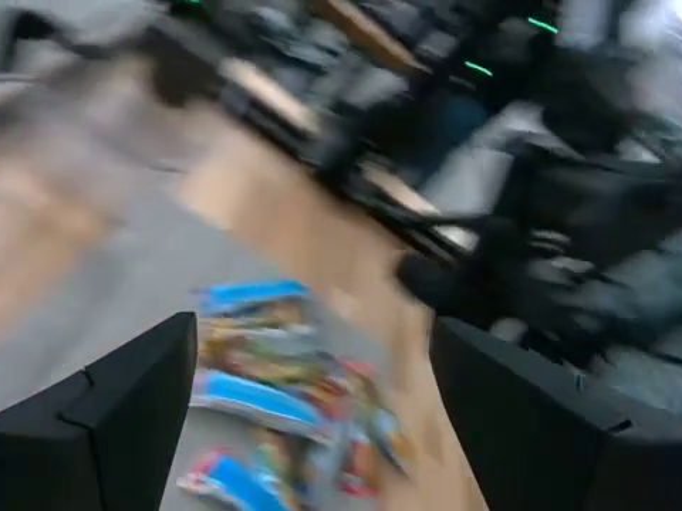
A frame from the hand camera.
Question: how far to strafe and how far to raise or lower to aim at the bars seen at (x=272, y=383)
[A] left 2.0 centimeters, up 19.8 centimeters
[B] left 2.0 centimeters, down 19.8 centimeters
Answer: B

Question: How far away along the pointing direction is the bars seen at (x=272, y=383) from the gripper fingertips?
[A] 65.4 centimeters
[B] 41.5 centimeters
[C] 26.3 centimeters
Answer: C

